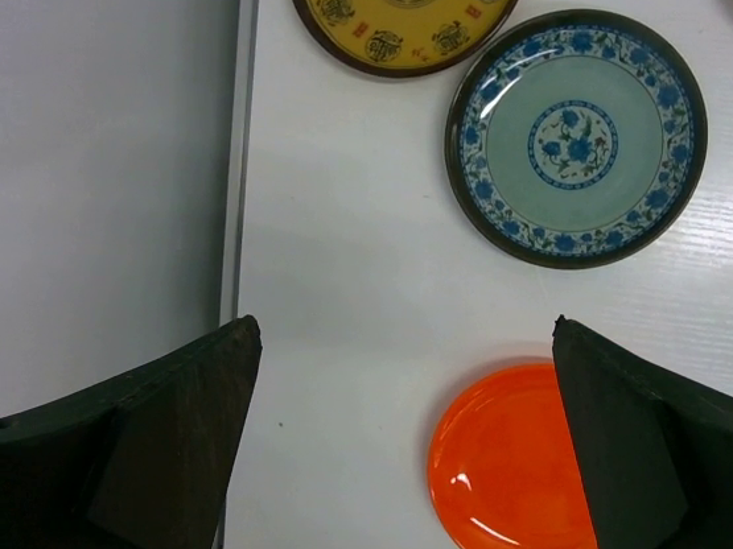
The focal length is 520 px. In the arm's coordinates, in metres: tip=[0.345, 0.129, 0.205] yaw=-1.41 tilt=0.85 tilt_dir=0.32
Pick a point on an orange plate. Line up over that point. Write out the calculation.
Orange plate: pixel (515, 470)
Where the gripper would land: (467, 284)
Error right in the picture ≈ 0.031 m
Error up in the picture ≈ -0.123 m
Picture right, in the arm's axes = (cos(yaw), sin(yaw)) = (cos(-1.41), sin(-1.41)) = (0.160, -0.987)
Picture up, in the arm's axes = (-sin(yaw), cos(yaw)) = (0.987, 0.160)
Move = error right * picture right + error up * picture up = 0.031 * (0.160, -0.987) + (-0.123) * (0.987, 0.160) = (-0.116, -0.050) m
New position = tip + move = (0.345, 0.129) + (-0.116, -0.050) = (0.229, 0.079) m
Distance to move = sqrt((-0.116)^2 + (-0.050)^2) = 0.126 m
Lined up already (within 0.02 m)? 0.126 >= 0.02, so no
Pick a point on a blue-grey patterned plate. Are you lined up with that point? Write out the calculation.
Blue-grey patterned plate: pixel (577, 137)
Where the gripper would land: (467, 284)
Error right in the picture ≈ 0.068 m
Error up in the picture ≈ 0.091 m
Picture right, in the arm's axes = (cos(yaw), sin(yaw)) = (cos(-1.41), sin(-1.41)) = (0.160, -0.987)
Picture up, in the arm's axes = (-sin(yaw), cos(yaw)) = (0.987, 0.160)
Move = error right * picture right + error up * picture up = 0.068 * (0.160, -0.987) + 0.091 * (0.987, 0.160) = (0.101, -0.053) m
New position = tip + move = (0.345, 0.129) + (0.101, -0.053) = (0.446, 0.076) m
Distance to move = sqrt(0.101^2 + (-0.053)^2) = 0.114 m
Lined up (within 0.02 m)? 0.114 >= 0.02, so no
